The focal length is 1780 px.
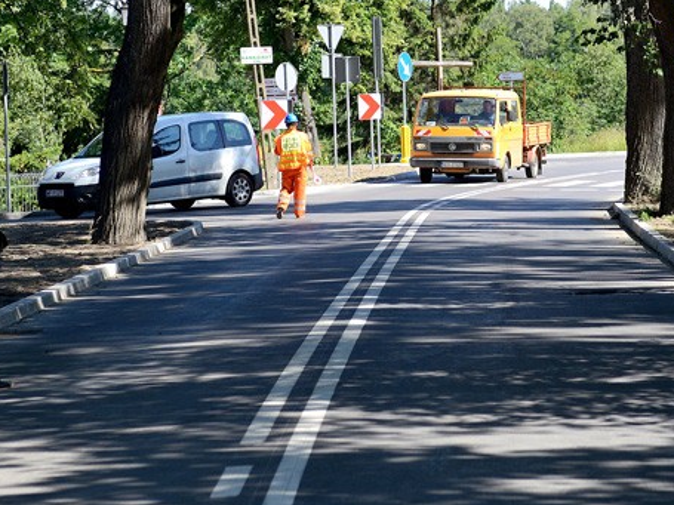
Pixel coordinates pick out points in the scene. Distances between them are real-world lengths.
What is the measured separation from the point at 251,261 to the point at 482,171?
24.0 metres

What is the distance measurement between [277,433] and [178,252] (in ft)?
48.3

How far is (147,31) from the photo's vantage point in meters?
24.4

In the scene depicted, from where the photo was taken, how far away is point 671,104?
25900 millimetres

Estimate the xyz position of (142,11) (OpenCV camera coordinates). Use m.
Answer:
(-2.67, -3.32, 24.44)

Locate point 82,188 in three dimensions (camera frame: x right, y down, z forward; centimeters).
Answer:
(-474, -119, 3309)

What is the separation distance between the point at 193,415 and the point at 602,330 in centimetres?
468

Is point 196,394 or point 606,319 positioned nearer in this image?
point 196,394

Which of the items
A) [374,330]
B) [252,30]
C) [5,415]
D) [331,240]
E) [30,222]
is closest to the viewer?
[5,415]

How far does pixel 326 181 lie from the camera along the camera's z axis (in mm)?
47948

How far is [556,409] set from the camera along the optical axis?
999 cm

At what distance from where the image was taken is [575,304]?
51.9ft

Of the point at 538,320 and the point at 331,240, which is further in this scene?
the point at 331,240

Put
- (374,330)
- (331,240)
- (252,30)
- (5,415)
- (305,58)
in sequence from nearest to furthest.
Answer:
(5,415) < (374,330) < (331,240) < (252,30) < (305,58)

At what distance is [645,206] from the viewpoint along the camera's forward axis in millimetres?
29140

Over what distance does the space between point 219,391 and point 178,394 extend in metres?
0.25

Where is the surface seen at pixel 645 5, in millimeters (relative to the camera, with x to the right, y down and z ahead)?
(4741, -3806, 27250)

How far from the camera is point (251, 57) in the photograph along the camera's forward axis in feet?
125

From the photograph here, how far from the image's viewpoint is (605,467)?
8281mm

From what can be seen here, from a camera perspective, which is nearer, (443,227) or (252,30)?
(443,227)

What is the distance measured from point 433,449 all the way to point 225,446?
3.48 ft

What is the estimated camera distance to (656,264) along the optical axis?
2001cm

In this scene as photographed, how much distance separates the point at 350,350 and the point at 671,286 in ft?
18.5
